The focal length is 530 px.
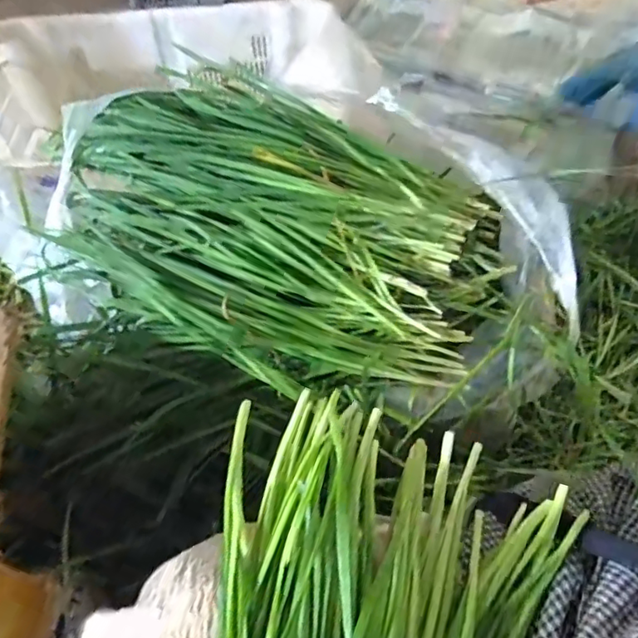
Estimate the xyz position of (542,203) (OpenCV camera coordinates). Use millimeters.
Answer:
(273, -140, 650)

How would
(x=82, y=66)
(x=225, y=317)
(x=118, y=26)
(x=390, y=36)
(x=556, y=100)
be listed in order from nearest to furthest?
(x=225, y=317) → (x=118, y=26) → (x=82, y=66) → (x=556, y=100) → (x=390, y=36)

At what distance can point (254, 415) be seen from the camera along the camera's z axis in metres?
0.547

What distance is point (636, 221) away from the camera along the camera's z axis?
111.3 cm

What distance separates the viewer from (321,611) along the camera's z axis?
0.299m

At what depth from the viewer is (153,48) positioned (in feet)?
3.383

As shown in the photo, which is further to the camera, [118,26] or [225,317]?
[118,26]

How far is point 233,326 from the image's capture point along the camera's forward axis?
1.799ft

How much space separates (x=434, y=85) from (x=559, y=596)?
1.382 metres

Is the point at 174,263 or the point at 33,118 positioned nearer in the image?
the point at 174,263

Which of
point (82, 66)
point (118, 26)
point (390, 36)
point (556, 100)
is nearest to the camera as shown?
point (118, 26)

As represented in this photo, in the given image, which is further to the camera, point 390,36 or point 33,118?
point 390,36

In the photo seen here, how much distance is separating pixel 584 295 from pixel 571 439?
33.2cm

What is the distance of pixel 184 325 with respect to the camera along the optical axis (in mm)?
550

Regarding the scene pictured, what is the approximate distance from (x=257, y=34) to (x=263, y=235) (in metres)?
0.683

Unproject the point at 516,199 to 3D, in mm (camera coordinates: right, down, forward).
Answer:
(237, -143, 639)

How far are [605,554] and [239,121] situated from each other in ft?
1.929

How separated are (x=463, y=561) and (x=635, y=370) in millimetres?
714

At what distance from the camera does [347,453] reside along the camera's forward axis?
1.148 feet

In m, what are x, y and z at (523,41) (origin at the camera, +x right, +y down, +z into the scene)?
(0.626, -0.847, 1.628)

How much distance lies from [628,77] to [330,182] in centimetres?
29.1

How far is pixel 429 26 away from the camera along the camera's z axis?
166.7 centimetres

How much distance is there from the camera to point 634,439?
0.809 m
